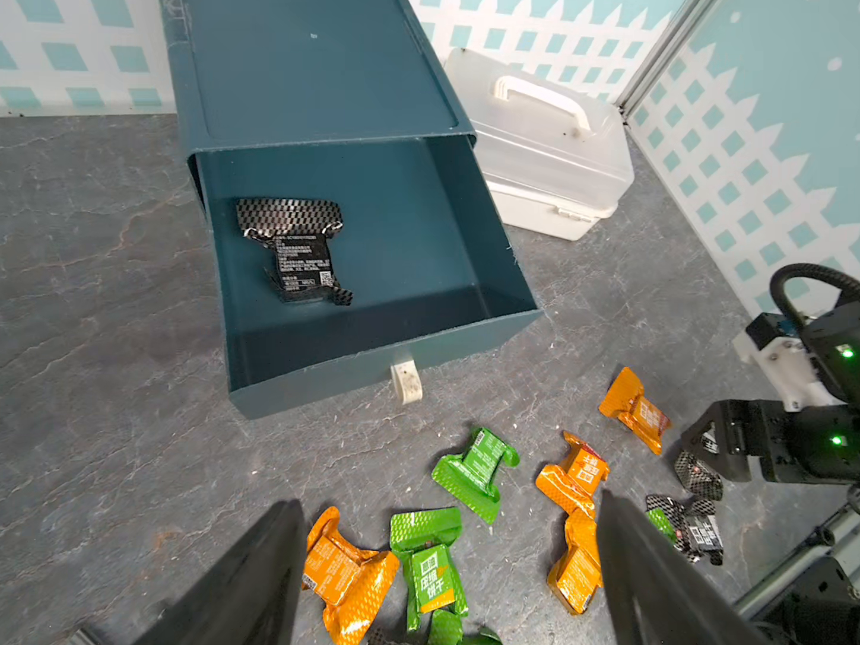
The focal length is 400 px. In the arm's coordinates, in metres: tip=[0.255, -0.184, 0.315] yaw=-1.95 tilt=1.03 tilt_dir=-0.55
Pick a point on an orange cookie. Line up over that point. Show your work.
Orange cookie: pixel (346, 572)
Where the gripper would land: (352, 547)
Offset right in the picture ≈ -0.003 m
Offset up in the picture ≈ -0.016 m
Picture right, in the arm's axes = (cos(yaw), sin(yaw)) = (cos(-1.95), sin(-1.95)) = (-0.370, -0.929)
Picture up, in the arm's axes = (-sin(yaw), cos(yaw)) = (0.929, -0.370)
Move = offset right · picture right + offset up · picture up = -0.003 · (-0.370, -0.929) + (-0.016) · (0.929, -0.370) = (-0.014, 0.009) m
Target = tip + move = (0.255, -0.184) + (-0.014, 0.009) = (0.241, -0.175) m
Length of the move = √((-0.014)² + 0.009²) = 0.017 m
Lined up to begin with (within 0.02 m)? 0.017 < 0.02, so yes
